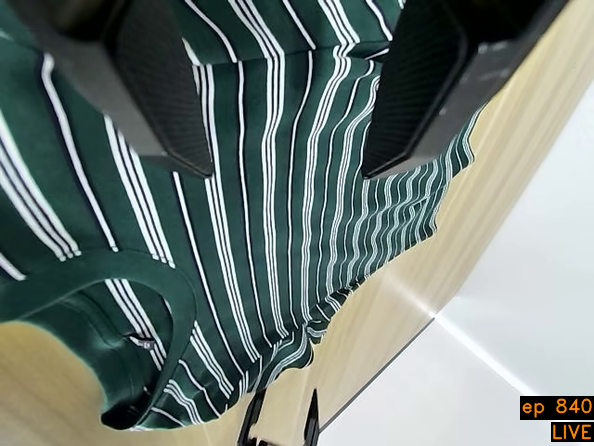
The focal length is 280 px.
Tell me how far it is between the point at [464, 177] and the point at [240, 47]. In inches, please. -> 15.8 in
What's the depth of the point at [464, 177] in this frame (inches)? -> 16.3 in
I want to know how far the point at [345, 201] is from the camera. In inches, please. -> 9.9 in
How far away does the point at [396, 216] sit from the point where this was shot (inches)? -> 13.6 in
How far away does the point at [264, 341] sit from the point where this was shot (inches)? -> 11.1 in
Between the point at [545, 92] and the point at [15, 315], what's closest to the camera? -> The point at [15, 315]
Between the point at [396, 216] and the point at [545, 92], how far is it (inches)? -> 12.6 in
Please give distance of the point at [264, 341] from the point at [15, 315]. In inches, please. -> 8.1 in
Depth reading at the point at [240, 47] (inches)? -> 4.8 in
